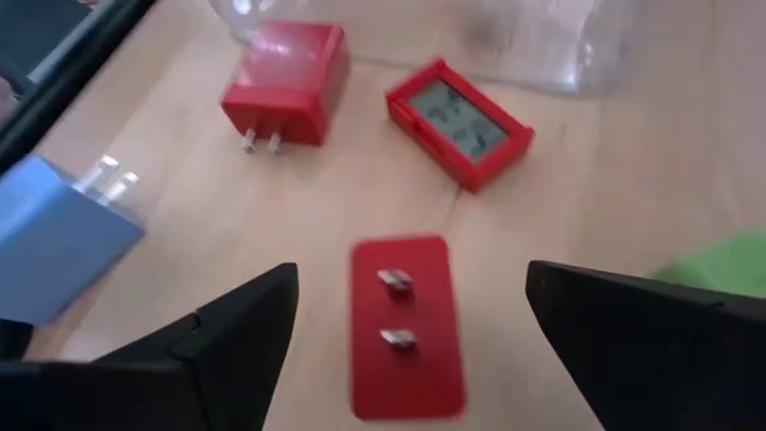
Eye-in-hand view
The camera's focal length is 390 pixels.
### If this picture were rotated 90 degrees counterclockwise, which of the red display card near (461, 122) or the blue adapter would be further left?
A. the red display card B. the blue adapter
A

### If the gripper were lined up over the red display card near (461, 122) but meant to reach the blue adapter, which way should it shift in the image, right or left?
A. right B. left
B

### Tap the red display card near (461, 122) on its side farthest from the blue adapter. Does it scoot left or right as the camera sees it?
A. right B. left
B

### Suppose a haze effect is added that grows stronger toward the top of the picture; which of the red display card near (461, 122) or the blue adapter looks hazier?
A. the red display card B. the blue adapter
A

